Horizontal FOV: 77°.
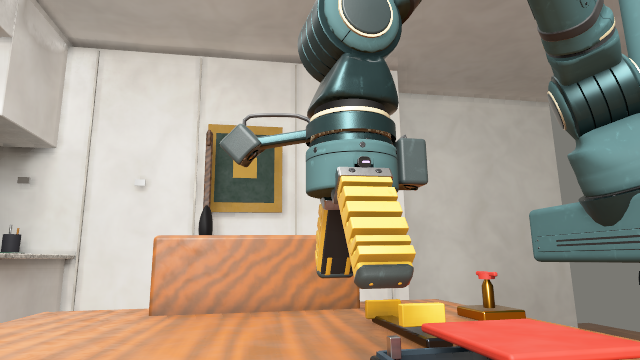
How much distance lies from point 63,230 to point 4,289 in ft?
2.829

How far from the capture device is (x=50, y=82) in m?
3.121

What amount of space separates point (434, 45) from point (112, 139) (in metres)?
2.887

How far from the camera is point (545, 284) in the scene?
4.467m

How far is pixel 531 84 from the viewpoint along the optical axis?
442.4 centimetres

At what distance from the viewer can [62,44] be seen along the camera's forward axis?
3306mm

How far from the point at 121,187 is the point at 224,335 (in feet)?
10.091

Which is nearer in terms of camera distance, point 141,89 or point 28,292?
point 28,292

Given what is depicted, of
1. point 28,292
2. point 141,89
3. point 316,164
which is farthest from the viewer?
point 141,89

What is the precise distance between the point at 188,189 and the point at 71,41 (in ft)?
5.350

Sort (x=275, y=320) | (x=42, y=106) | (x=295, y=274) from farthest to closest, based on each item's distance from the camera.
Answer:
(x=42, y=106) > (x=295, y=274) > (x=275, y=320)

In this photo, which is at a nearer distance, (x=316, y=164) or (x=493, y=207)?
(x=316, y=164)

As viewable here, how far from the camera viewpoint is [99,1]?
9.566ft

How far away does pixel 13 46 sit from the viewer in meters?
2.622

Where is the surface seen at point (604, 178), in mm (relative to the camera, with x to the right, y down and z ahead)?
(428, -2, 604)

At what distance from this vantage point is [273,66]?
371.7 centimetres

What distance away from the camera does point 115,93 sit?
341.1 centimetres

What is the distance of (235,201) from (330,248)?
3.123 metres

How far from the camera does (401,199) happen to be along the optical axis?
12.114 feet

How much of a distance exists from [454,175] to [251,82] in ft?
8.054

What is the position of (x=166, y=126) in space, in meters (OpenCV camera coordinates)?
(-1.313, -0.457, 3.435)

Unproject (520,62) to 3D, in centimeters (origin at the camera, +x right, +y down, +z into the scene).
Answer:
(195.5, -114.6, 391.8)

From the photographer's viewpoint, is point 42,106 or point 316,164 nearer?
point 316,164
